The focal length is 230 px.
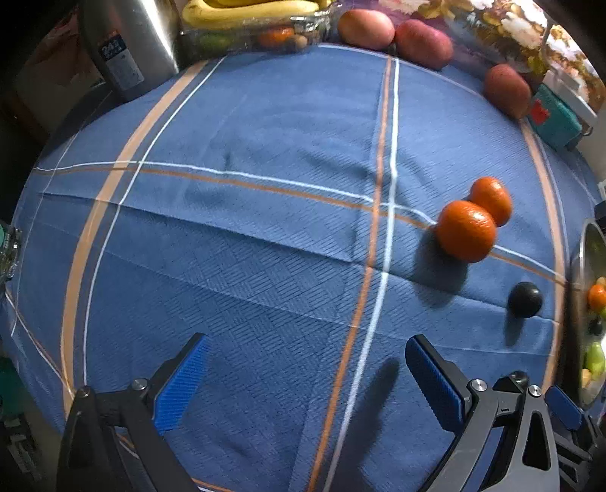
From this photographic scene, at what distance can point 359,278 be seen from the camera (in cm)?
12.7

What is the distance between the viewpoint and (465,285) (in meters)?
0.13

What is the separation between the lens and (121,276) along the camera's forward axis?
0.13 meters

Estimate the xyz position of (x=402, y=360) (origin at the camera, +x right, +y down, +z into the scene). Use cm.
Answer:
(5.5, 5.4, 11.7)

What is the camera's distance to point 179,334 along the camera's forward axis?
0.12 m

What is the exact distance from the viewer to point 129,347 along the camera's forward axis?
0.380 ft

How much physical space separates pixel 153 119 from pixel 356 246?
9.22 inches

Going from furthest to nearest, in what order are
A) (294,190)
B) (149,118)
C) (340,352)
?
(149,118) > (294,190) > (340,352)

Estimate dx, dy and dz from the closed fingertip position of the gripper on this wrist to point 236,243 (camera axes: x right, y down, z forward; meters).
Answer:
(-0.041, -0.048, 0.001)

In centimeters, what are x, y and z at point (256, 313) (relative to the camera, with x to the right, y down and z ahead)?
(-2.7, 2.6, 12.3)

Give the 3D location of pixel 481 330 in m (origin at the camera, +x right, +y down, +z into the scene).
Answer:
(0.117, 0.043, 0.119)

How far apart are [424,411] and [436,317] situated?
0.06 metres

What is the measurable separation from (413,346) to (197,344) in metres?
0.10

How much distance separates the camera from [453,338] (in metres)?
0.12

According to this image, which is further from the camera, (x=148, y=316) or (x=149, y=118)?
(x=149, y=118)

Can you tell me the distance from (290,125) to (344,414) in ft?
0.65

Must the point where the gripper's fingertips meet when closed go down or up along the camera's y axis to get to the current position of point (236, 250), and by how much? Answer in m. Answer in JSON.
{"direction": "up", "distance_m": 0.044}

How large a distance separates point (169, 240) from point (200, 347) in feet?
0.25

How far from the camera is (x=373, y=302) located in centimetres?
12.4

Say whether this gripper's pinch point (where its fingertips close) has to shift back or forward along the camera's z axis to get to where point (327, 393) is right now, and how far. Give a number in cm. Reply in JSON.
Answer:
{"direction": "back", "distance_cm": 1.8}

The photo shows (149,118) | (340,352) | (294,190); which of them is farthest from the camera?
(149,118)

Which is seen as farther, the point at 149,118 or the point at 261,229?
the point at 149,118

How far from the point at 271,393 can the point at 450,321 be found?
0.12m

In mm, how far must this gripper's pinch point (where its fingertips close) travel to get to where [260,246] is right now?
53

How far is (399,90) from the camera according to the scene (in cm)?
16.8

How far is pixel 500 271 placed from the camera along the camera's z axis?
12.8cm

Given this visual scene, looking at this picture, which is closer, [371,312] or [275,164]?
[371,312]
